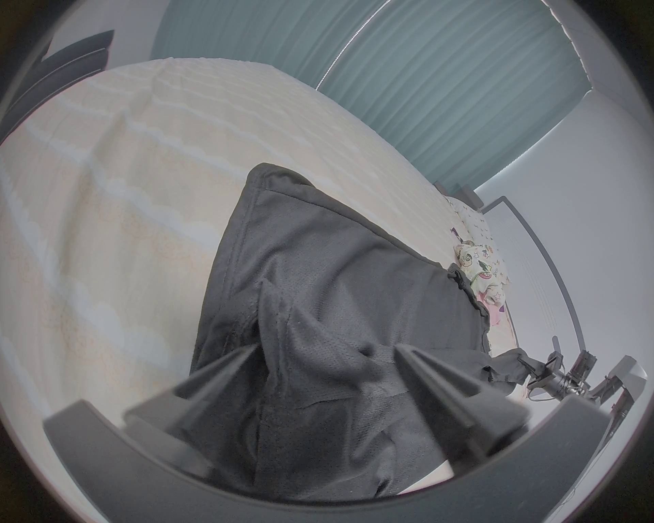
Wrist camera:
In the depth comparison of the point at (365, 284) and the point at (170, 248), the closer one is the point at (170, 248).
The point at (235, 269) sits 10 cm from the camera.
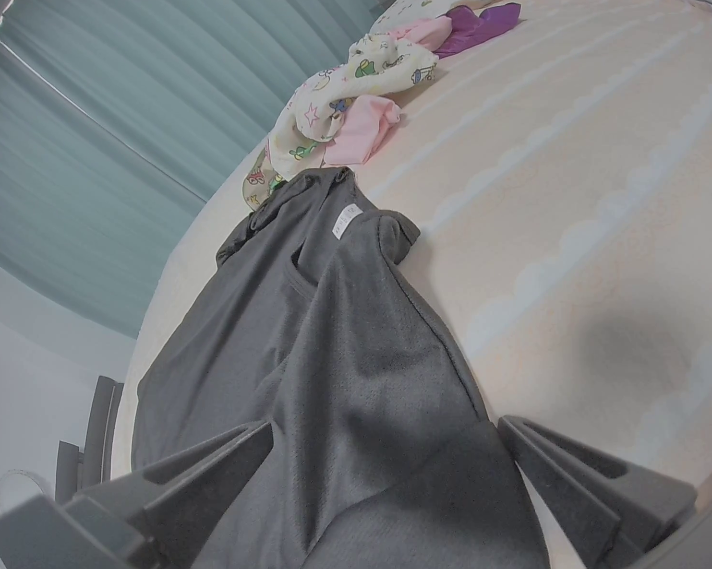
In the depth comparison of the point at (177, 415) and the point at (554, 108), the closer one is the point at (554, 108).
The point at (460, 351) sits 10 cm from the camera.
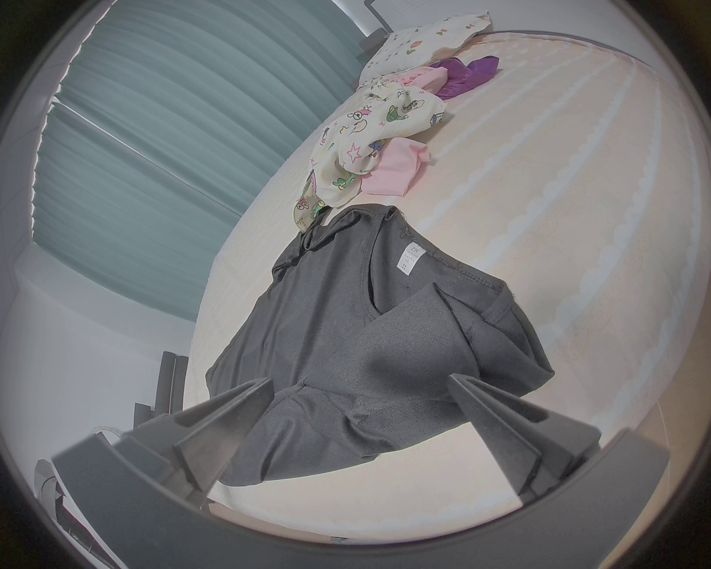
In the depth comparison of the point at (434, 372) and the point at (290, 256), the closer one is the point at (434, 372).
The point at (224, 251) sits 104 cm from the camera.
